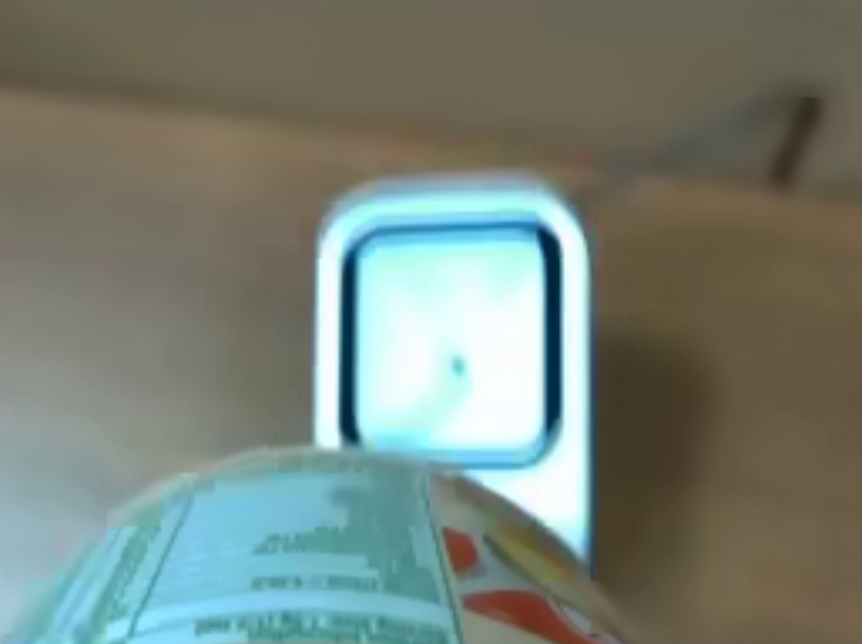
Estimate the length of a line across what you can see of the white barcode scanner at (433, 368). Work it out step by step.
Real size: about 8.7 cm
Endpoints: (316, 368), (588, 368)
Size in pixels = 588 - 316 = 272 px
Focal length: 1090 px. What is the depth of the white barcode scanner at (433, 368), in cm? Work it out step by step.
Distance = focal length * real size / size in pixels = 1090 * 8.7 / 272 = 34.9 cm
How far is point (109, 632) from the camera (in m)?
0.077
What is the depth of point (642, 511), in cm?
39.6
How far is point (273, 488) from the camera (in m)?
0.094
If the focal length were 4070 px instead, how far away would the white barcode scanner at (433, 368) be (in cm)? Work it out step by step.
Distance = focal length * real size / size in pixels = 4070 * 8.7 / 272 = 130.2 cm
